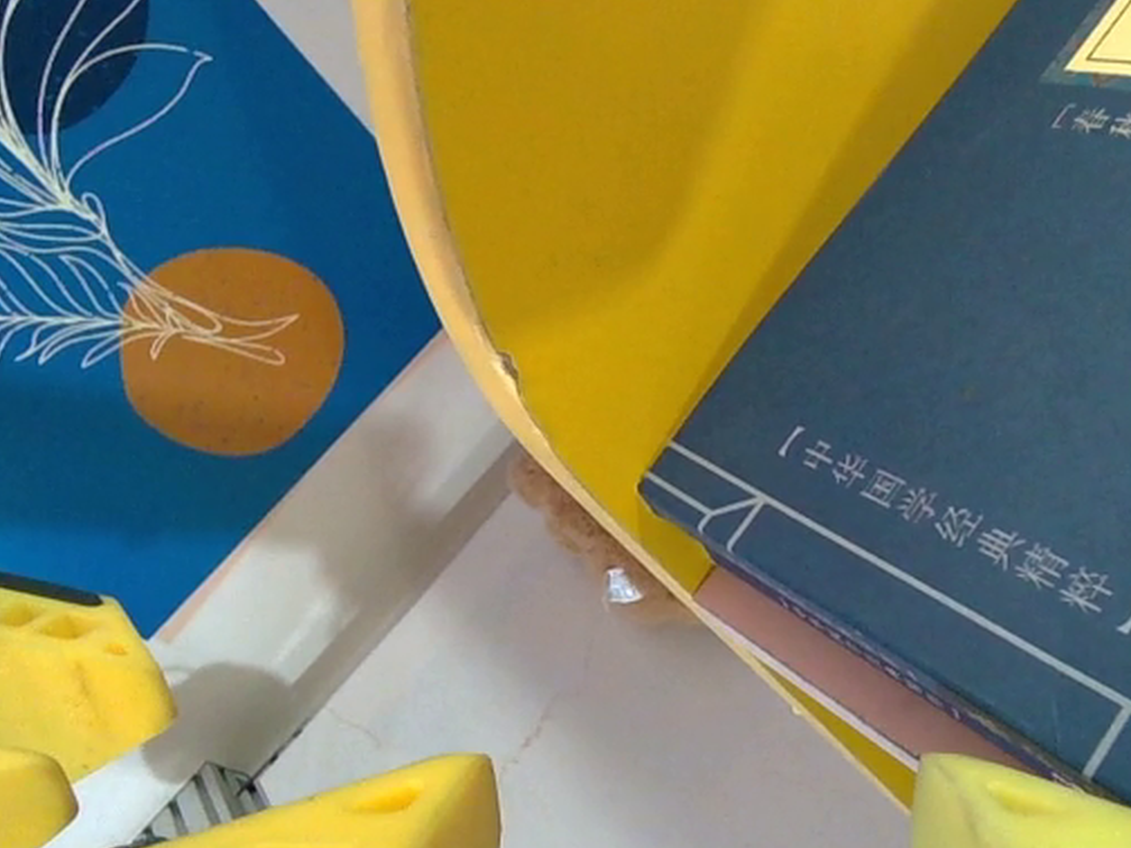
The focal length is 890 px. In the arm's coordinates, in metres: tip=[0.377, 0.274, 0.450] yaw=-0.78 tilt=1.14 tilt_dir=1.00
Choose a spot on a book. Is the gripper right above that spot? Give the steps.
Book: pixel (1102, 373)
Where the gripper would land: (725, 810)
Error right in the picture ≈ 0.050 m
Error up in the picture ≈ 0.042 m
Picture right, in the arm's axes = (cos(yaw), sin(yaw)) = (cos(-0.78), sin(-0.78)) = (0.711, -0.703)
Picture up, in the arm's axes = (-sin(yaw), cos(yaw)) = (0.703, 0.711)
Move = error right * picture right + error up * picture up = 0.050 * (0.711, -0.703) + 0.042 * (0.703, 0.711) = (0.065, -0.005) m
Goal = tip + move = (0.377, 0.274) + (0.065, -0.005) = (0.442, 0.269) m
Length of the move = sqrt(0.065^2 + (-0.005)^2) = 0.065 m
Lined up (within 0.02 m)? 0.065 >= 0.02, so no
